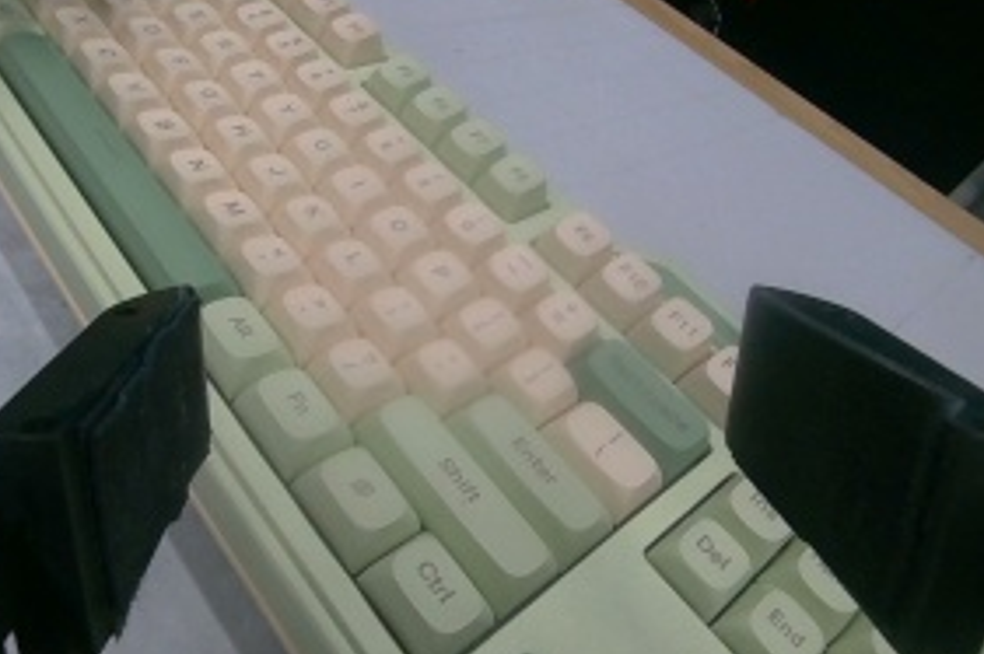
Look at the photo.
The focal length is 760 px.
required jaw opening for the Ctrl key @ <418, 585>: 0.017m
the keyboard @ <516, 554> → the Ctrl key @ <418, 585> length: 0.022m
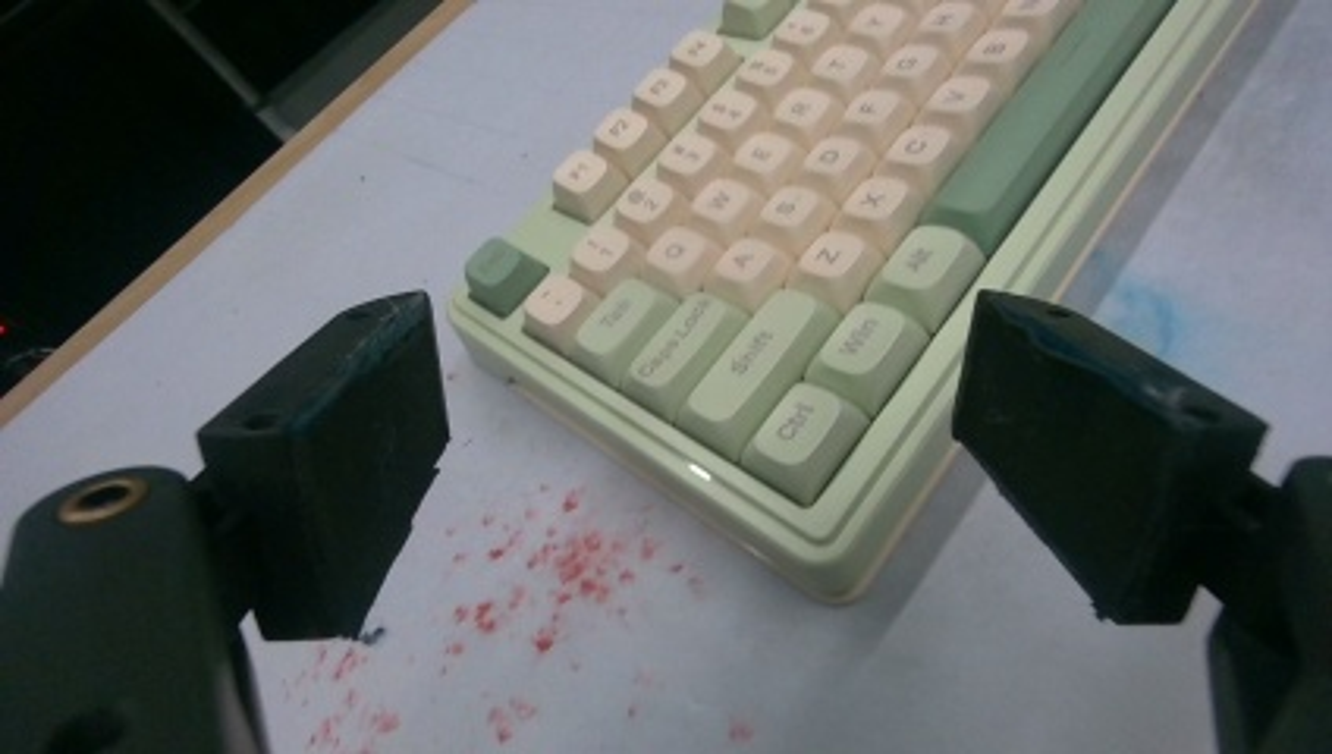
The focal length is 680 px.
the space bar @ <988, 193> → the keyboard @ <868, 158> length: 0.033m
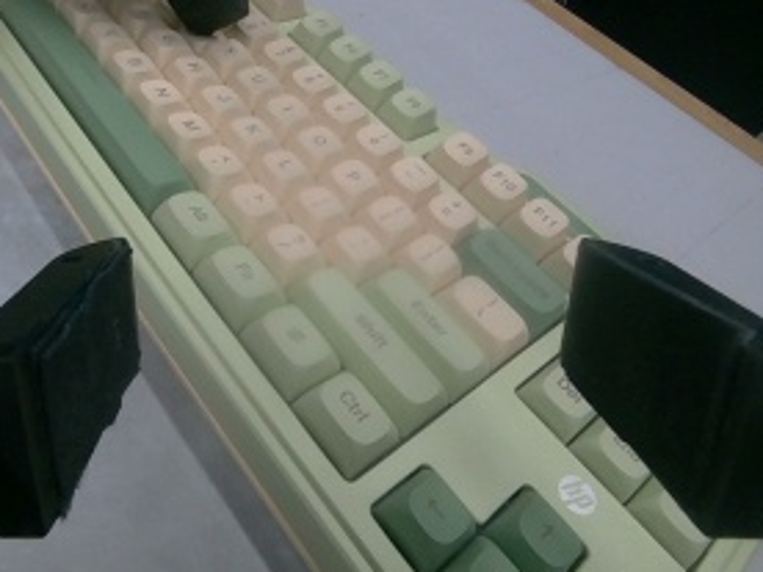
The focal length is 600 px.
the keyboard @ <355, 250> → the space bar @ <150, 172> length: 0.065m
